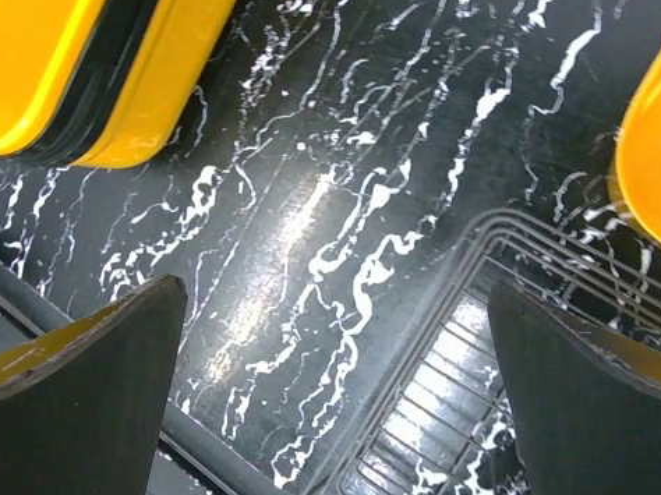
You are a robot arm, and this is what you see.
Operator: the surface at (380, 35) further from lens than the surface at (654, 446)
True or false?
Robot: True
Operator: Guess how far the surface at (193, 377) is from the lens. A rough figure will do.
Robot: 49 cm
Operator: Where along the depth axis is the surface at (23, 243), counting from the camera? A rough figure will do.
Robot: 55 cm
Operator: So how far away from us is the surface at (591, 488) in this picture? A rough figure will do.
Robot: 9 cm
